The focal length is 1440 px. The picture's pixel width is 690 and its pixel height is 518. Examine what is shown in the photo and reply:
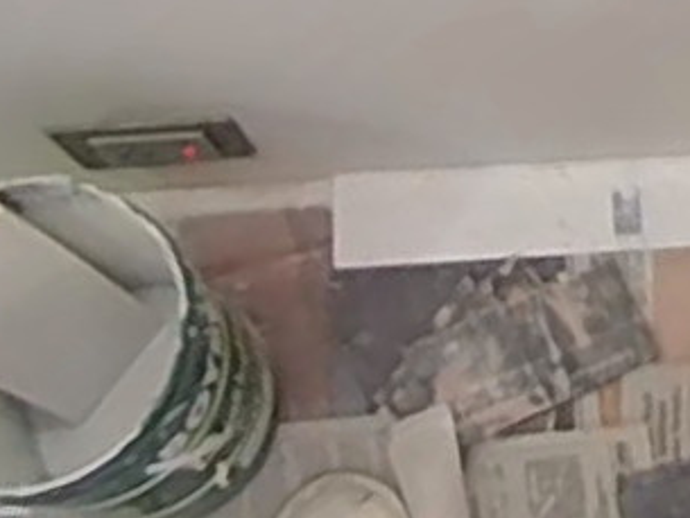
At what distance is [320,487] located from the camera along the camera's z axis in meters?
0.965

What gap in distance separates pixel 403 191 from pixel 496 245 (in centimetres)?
7.6

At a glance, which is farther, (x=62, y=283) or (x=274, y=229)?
(x=274, y=229)

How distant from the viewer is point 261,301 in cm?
101.7

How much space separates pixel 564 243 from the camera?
984 mm

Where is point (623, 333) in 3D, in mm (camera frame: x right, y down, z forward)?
(186, 51, 958)

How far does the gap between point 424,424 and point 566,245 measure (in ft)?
0.514

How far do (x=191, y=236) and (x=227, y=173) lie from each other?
2.17 inches

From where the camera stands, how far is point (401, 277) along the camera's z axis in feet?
3.266

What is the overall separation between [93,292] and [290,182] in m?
0.164

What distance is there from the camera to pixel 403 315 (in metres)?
0.986

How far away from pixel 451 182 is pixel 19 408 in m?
0.312

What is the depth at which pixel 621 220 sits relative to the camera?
3.239 ft

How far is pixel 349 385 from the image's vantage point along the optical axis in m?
0.983

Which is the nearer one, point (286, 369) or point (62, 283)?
point (62, 283)

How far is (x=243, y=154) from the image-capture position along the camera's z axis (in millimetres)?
995

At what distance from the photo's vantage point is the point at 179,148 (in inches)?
39.37

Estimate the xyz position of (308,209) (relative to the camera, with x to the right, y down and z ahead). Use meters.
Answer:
(-0.023, -0.034, 1.018)

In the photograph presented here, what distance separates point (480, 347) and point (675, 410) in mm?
137

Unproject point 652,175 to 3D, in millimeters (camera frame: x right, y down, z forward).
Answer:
(214, -59, 993)
